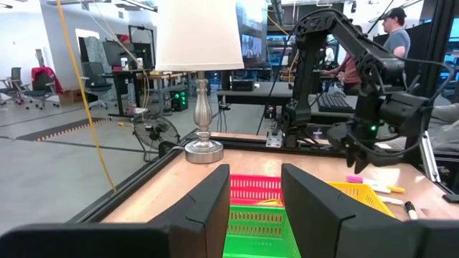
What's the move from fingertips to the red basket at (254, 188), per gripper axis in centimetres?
right 4.1 centimetres, down 25.1 centimetres, forward 36.1 centimetres
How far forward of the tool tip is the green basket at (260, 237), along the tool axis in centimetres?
22.5 centimetres
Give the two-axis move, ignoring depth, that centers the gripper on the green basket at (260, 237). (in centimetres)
right 4.1 centimetres, down 26.2 centimetres
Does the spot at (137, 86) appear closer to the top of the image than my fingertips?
yes
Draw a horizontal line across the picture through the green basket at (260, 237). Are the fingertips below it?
no
